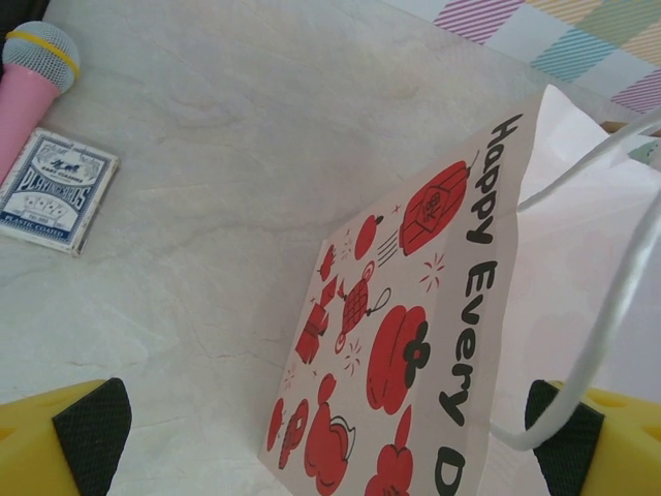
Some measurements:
Compared with the card deck seen at (46, 188), is the surface at (580, 469) farther from the camera? Reply YES or NO.
Answer: NO
Compared with the surface at (463, 211), is the pink microphone seen at (26, 87) farther from the camera? Reply YES or NO.
Answer: YES
Please estimate how far the pink microphone seen at (26, 87) lies from the card deck seen at (46, 188).
Answer: 8.0 centimeters
Could you estimate how far the surface at (240, 424) is from the camera?
Answer: 34.1 centimeters
